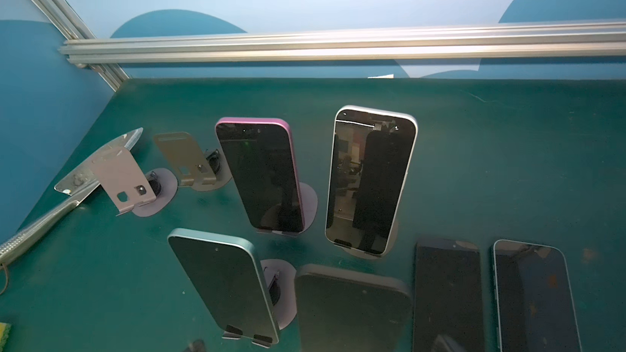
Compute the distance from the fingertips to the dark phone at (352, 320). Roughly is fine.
Roughly 8 cm.
